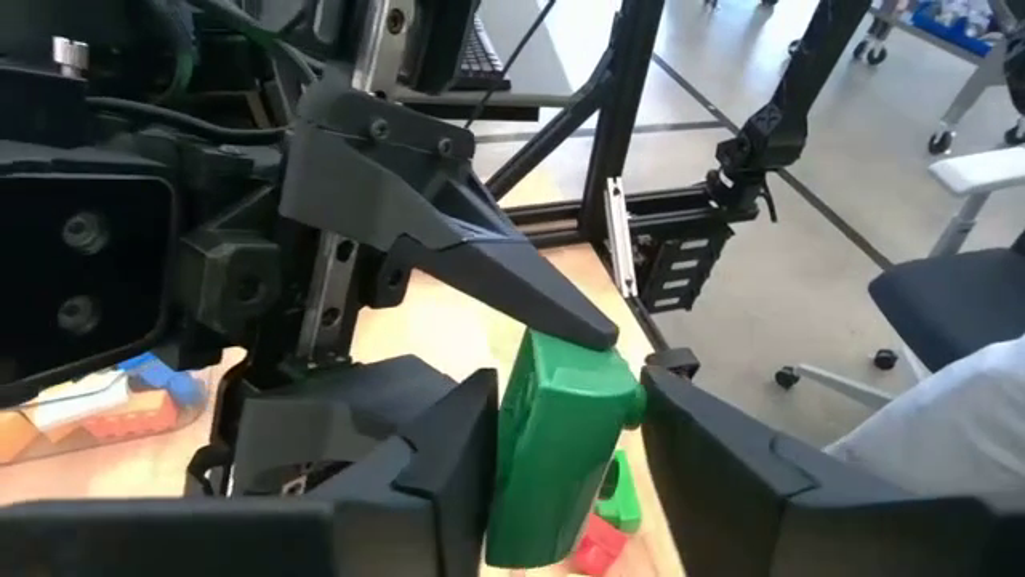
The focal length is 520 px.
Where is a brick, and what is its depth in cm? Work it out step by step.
Pixel: (559, 433)
Endpoints: (498, 444), (605, 471)
Size in pixels = sqrt((605 - 498)^2 + (471 - 444)^2) = 110 px
Physical size: about 1.9 cm
Distance from the camera = focal length * physical size / size in pixels = 520 * 1.9 / 110 = 9.0 cm
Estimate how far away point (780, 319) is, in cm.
182.1
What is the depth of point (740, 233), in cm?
216.2
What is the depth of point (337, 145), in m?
0.109
